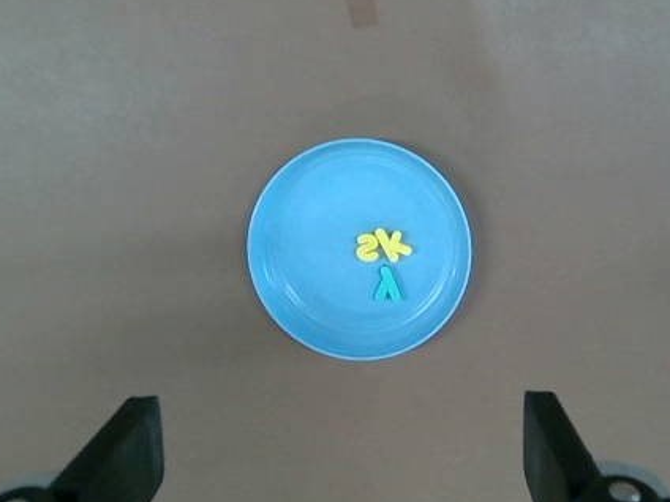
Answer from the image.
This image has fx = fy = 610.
The true width of the blue plate is 20 cm.
The blue plate has a depth from the camera of 55 cm.
